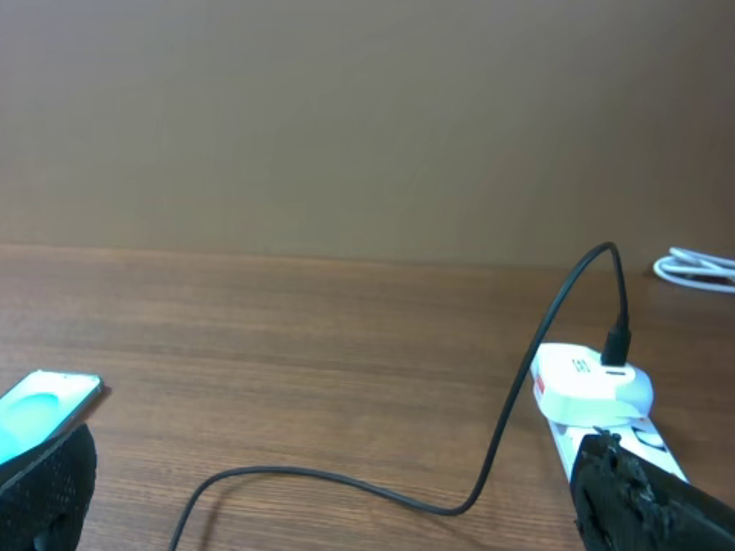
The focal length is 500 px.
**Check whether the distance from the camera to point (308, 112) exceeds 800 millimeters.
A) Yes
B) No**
B)

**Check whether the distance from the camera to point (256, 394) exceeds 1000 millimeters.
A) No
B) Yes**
A)

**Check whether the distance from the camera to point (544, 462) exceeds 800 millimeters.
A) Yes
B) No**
B)

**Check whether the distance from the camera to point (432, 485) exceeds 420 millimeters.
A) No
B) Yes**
A)

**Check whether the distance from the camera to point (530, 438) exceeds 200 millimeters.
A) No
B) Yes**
B)

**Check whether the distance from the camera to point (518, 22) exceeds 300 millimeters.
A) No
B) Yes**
B)

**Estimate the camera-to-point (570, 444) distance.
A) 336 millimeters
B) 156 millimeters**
A)

